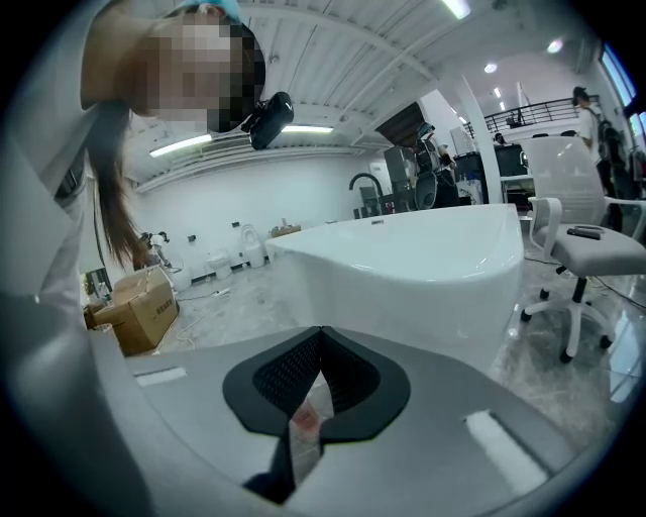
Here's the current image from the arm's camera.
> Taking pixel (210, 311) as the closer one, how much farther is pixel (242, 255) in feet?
6.7 feet
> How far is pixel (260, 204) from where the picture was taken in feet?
11.4 feet
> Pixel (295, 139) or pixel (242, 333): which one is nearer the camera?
pixel (242, 333)
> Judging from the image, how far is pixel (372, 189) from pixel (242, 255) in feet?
14.2 feet
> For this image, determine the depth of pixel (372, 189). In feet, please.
15.2 feet
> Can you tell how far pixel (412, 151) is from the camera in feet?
9.7 feet
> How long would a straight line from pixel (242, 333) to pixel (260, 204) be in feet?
10.6 feet
